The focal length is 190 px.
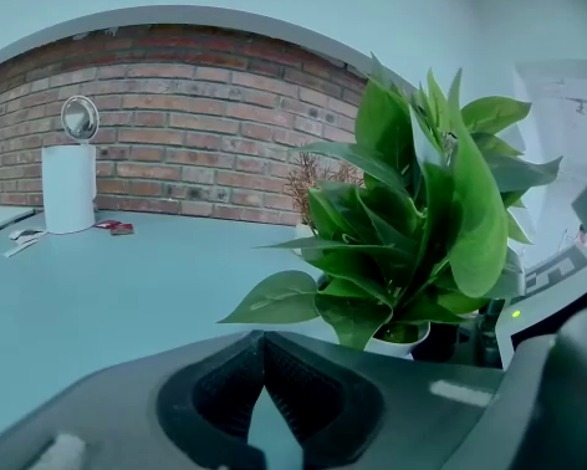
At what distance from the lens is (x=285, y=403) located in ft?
0.270

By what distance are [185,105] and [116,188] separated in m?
0.363

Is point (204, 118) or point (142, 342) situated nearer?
point (142, 342)

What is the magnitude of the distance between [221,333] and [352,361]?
16.9cm

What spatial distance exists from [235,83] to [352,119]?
44.8 cm

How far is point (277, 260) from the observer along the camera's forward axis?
40.7cm

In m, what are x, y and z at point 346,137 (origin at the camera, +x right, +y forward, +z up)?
(0.212, 0.690, 0.375)

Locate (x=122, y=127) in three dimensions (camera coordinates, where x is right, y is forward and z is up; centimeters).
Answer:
(-52.7, 40.3, 36.0)

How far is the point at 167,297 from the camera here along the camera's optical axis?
21.0cm

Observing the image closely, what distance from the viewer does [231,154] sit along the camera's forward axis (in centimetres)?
56.7

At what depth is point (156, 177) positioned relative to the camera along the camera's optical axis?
49.6cm

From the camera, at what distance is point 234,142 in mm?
558

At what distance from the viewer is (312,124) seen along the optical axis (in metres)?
0.631

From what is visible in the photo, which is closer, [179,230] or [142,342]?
[142,342]

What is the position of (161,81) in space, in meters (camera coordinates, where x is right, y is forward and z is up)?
(-0.391, 0.405, 0.499)

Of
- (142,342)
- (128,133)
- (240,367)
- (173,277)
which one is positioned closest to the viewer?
(240,367)

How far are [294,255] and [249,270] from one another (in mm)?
144

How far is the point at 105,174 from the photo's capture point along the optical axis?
16.58 inches

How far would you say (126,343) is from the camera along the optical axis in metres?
0.127

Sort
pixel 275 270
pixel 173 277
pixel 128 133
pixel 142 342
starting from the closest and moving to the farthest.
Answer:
1. pixel 142 342
2. pixel 173 277
3. pixel 275 270
4. pixel 128 133

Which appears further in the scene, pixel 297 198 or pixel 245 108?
pixel 245 108

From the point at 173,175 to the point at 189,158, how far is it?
0.258 ft

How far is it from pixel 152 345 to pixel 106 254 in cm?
24.6
